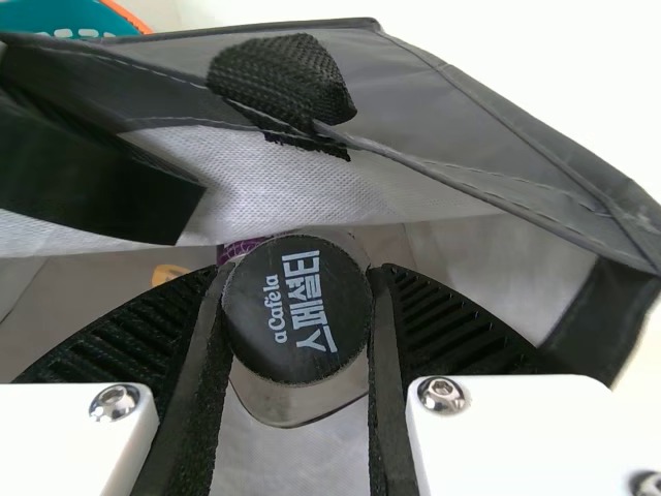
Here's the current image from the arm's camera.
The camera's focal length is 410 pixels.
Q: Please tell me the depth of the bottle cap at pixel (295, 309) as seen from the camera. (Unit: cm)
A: Roughly 9.6 centimeters.
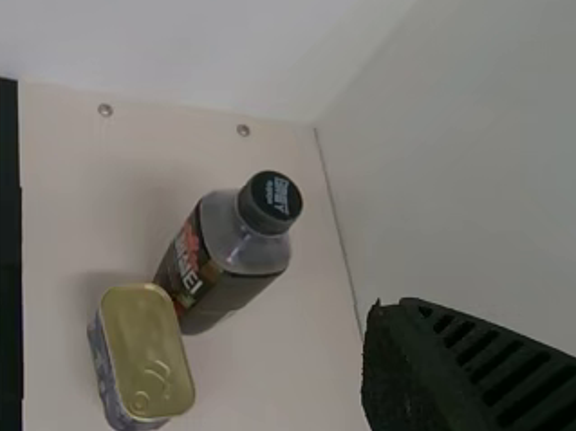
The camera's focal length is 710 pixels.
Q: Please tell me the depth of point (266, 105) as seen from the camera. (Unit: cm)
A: Roughly 72.0 centimeters.
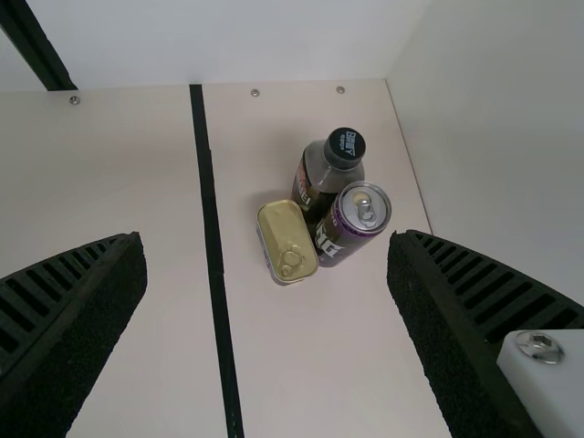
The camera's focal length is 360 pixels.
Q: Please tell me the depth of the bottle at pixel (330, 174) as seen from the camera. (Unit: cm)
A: Roughly 37.5 centimeters.
